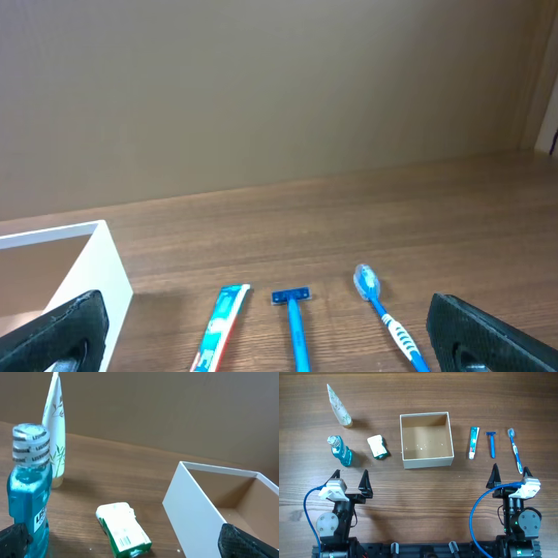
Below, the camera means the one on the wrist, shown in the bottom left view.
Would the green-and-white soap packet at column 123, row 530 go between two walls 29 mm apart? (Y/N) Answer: N
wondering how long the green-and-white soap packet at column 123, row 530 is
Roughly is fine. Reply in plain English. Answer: Roughly 90 mm at its longest.
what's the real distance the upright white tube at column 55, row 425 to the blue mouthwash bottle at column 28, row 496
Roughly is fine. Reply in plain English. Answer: Roughly 175 mm in a straight line.
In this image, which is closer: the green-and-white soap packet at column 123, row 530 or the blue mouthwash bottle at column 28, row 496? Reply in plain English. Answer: The blue mouthwash bottle sits closer.
